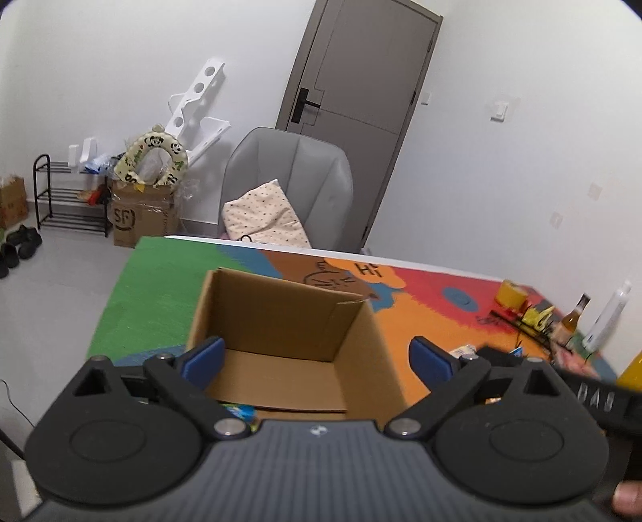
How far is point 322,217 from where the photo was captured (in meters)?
1.095

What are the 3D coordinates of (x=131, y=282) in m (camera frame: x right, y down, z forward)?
(-0.257, 0.019, 0.355)

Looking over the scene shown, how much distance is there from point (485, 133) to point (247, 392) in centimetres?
154.0

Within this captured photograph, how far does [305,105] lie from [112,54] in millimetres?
1338

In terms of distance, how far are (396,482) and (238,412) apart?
0.786ft

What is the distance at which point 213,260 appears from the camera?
1.526 feet

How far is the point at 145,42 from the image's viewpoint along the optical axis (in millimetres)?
1191

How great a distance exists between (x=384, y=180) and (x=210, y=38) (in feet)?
5.133

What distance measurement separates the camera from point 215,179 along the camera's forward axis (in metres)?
1.809

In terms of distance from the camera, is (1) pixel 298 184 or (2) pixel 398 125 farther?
(2) pixel 398 125

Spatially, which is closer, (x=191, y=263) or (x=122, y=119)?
(x=191, y=263)

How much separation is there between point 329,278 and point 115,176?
151.0 cm

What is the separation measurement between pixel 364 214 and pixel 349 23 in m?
1.412

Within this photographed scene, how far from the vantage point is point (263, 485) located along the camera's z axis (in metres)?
0.042

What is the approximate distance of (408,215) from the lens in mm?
1820

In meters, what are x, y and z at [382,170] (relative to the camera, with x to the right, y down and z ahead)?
(0.467, -0.717, 2.060)

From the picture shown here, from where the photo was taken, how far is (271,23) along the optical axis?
135.0 centimetres

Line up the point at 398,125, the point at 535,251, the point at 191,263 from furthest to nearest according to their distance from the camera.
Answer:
the point at 398,125 → the point at 535,251 → the point at 191,263

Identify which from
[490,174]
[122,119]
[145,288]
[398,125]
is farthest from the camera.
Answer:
[398,125]

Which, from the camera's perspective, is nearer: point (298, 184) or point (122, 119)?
point (298, 184)

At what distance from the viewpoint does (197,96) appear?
1414 millimetres

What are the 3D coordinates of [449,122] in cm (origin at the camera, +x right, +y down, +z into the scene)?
(77.2, -86.4, 148.7)

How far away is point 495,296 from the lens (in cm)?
68.3
